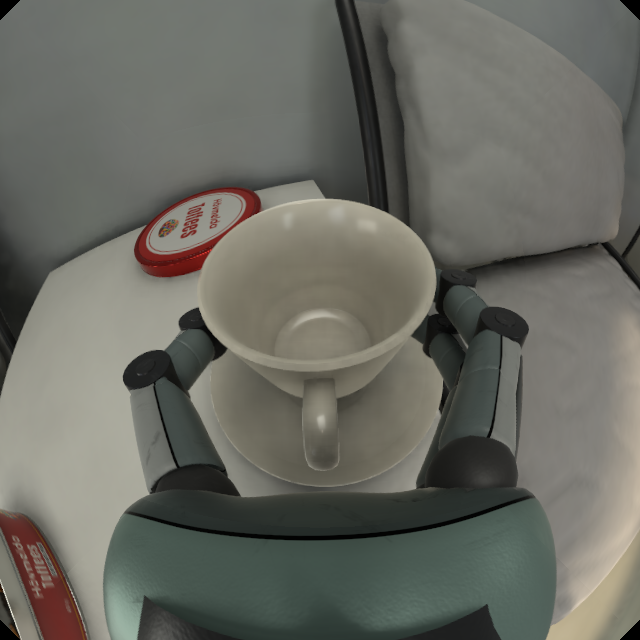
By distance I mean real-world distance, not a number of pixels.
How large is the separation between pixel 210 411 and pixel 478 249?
0.31 meters

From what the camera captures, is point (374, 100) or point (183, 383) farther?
point (374, 100)

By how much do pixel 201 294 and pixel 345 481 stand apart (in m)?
0.12

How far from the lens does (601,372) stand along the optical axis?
0.652 feet

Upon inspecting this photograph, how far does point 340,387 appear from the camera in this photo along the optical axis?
10.0cm

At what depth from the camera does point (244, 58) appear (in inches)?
8.55

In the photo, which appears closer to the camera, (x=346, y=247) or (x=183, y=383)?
(x=183, y=383)

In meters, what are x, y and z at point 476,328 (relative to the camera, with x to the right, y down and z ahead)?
(0.050, 0.003, 0.074)

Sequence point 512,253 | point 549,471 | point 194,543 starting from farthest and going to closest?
point 512,253, point 549,471, point 194,543

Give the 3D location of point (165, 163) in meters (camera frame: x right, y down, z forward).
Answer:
(-0.235, -0.238, 0.304)

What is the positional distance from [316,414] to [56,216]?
1.808 ft

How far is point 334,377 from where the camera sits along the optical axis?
8.3cm

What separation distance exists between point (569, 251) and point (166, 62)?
2.487 ft

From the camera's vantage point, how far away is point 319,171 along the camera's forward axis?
1.285 feet

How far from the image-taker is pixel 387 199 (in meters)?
0.28

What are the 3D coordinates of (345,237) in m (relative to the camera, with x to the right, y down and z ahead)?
(0.014, -0.045, 0.139)

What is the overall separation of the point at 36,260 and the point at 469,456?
68.2 cm

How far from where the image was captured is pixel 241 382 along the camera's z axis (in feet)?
0.57

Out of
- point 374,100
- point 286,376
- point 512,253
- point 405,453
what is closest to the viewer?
point 286,376

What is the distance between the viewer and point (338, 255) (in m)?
0.15

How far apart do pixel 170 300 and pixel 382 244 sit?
21.8 cm

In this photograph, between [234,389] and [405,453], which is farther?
[234,389]

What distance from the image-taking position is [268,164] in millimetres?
361
